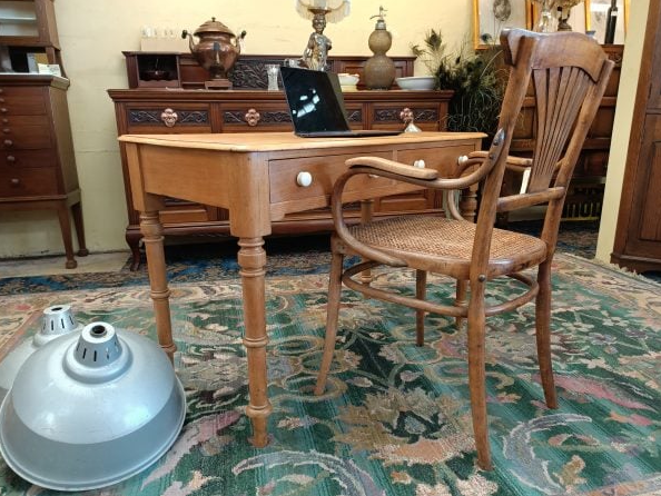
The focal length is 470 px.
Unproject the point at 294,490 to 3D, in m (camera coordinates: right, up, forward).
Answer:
(-0.08, -0.56, 1.09)

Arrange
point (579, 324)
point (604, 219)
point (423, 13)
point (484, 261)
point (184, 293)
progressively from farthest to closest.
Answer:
point (423, 13)
point (604, 219)
point (184, 293)
point (579, 324)
point (484, 261)

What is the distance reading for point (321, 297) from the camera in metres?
2.29

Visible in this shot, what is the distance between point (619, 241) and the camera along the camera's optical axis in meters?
2.63

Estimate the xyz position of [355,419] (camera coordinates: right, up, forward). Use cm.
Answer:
(7, -49, 134)

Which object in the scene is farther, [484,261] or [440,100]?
[440,100]

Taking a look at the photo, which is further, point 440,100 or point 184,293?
point 440,100

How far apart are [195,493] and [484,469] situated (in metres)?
0.68

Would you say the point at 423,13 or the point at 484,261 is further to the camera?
the point at 423,13

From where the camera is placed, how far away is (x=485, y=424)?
1.12 m

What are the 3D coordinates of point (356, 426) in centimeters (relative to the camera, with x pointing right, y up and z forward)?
(7, -50, 131)

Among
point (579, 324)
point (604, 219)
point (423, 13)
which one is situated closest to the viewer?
point (579, 324)

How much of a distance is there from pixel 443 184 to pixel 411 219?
49 cm

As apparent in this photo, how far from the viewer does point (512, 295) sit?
2.29m

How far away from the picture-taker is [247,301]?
1.16 m

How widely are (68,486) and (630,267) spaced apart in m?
2.75

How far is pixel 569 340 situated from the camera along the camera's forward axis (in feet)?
5.97

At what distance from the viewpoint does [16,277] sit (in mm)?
2688

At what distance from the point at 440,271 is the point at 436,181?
0.22m

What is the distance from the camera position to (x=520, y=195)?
115 centimetres

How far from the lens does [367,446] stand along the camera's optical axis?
4.04 ft

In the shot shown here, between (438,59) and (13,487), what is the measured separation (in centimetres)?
333

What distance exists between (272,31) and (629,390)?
112 inches
